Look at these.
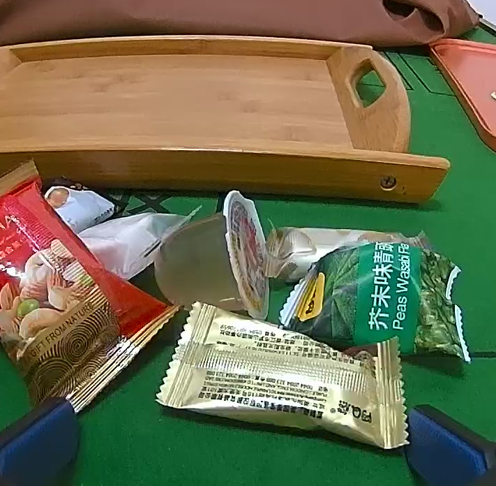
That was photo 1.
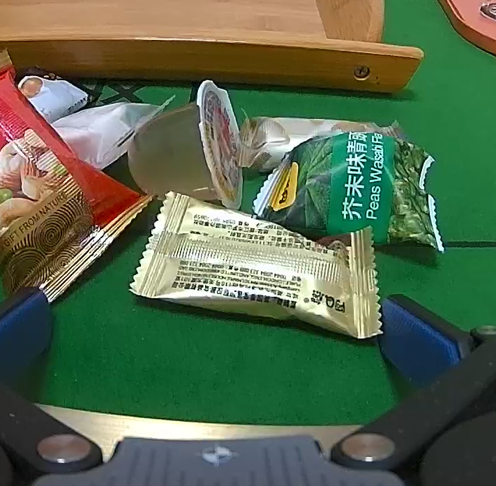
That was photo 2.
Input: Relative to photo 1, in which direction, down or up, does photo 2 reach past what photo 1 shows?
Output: down
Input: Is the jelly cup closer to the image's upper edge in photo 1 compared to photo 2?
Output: no
